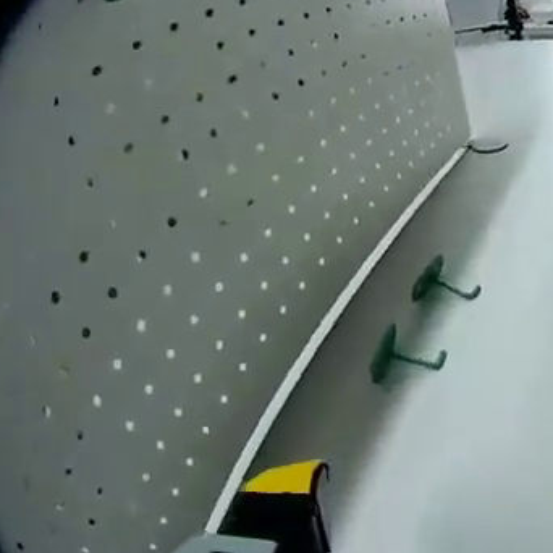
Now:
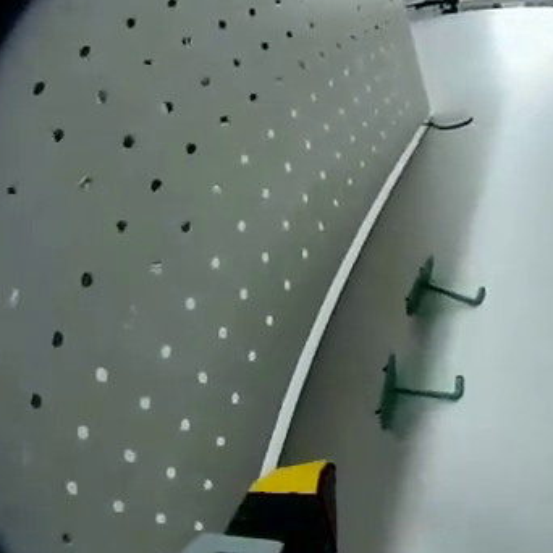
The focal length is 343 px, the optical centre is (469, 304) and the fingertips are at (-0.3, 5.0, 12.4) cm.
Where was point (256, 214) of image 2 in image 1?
[280, 223]
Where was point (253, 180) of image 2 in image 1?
[280, 195]
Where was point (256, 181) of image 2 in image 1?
[283, 197]
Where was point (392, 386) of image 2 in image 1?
[389, 349]
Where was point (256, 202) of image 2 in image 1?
[281, 214]
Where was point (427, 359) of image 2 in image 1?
[421, 337]
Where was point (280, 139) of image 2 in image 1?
[309, 163]
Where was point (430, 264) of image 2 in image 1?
[440, 263]
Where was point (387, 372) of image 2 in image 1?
[385, 338]
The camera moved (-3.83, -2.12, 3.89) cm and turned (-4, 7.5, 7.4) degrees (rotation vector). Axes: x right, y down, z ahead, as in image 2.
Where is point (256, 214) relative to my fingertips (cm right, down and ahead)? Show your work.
Same point in image 1: (280, 223)
Lens distortion: too large to triangulate
Depth by eye ≈ 15.7 cm
Right of the camera ≈ -11.7 cm
Down from the camera ≈ -5.0 cm
Offset = (right, down, depth) − fingertips = (-11.7, -5.0, 15.7) − (-0.3, 5.0, 12.4) = (-11.4, -10.0, 3.3) cm
Would closing now pinch that exact spot? no
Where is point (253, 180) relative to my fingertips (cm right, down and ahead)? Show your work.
Same point in image 1: (280, 195)
Lens distortion: too large to triangulate
Depth by eye ≈ 15.0 cm
Right of the camera ≈ -11.8 cm
Down from the camera ≈ -6.8 cm
Offset = (right, down, depth) − fingertips = (-11.8, -6.8, 15.0) − (-0.3, 5.0, 12.4) = (-11.5, -11.8, 2.6) cm
Would closing now pinch that exact spot? no
